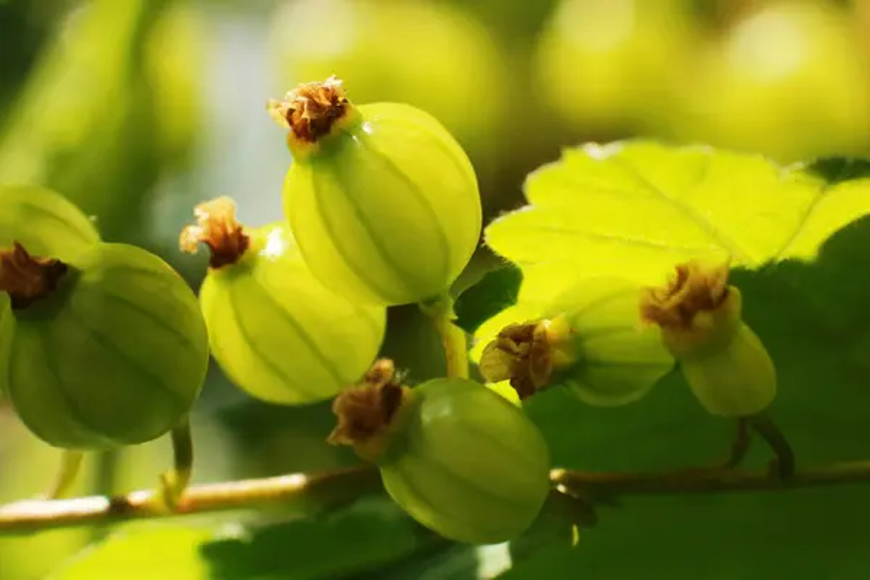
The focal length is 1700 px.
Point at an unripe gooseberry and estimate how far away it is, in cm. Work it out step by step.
Pixel: (377, 196)
Edge pixels: (296, 89), (447, 289)
Apparent size = sqrt((447 - 296)^2 + (289 - 89)^2) = 251 px
Physical size ≈ 1.1 cm
Distance = focal length * physical size / apparent size = 1700 * 1.1 / 251 = 7.5 cm
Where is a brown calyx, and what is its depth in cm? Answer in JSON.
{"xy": [369, 411], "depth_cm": 7.6}
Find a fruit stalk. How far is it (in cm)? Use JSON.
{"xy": [179, 467], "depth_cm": 8.4}
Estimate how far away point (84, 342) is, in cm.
7.6
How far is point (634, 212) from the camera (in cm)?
8.1
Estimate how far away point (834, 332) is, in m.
0.084
